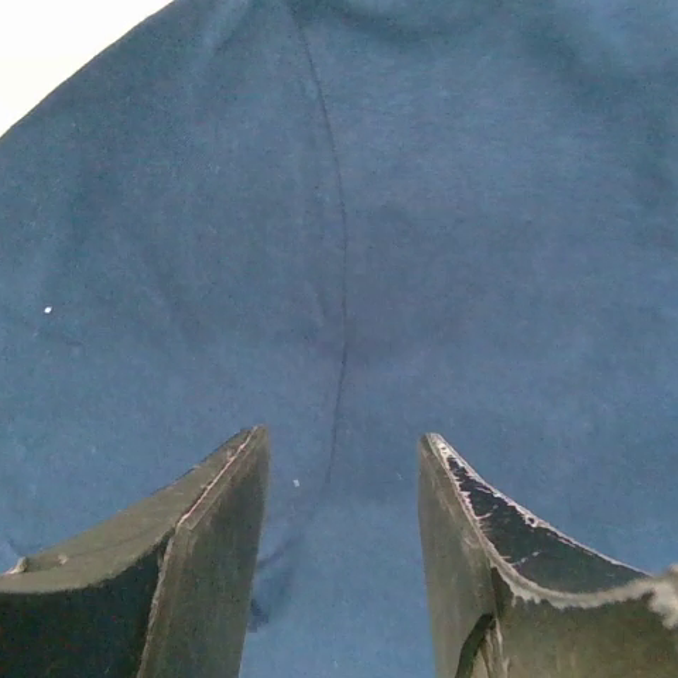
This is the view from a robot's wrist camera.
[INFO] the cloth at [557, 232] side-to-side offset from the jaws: right by 6.4 centimetres
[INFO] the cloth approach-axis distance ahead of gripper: 6.9 centimetres
